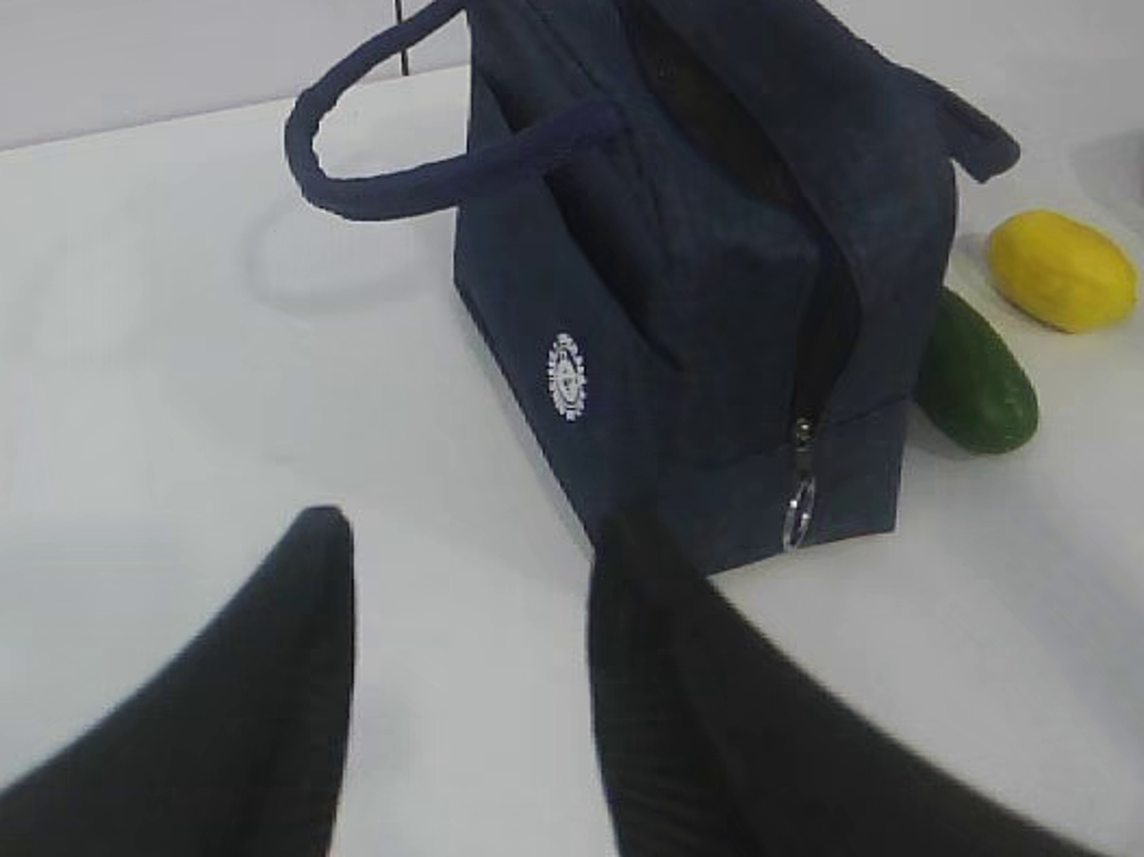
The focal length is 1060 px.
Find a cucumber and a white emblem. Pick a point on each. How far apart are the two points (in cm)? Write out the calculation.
Cucumber: at (977, 395), depth ≈ 46.5 cm
White emblem: at (567, 380), depth ≈ 42.9 cm
Offset across the image ≈ 18.1 cm
Depth offset = 46.5 − 42.9 = 3.6 cm
Distance = √(offset across the image² + depth offset²) = √(18.1² + 3.6²) = 18.5 cm
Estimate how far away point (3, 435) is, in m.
0.512
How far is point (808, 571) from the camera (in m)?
0.438
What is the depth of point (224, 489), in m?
0.483
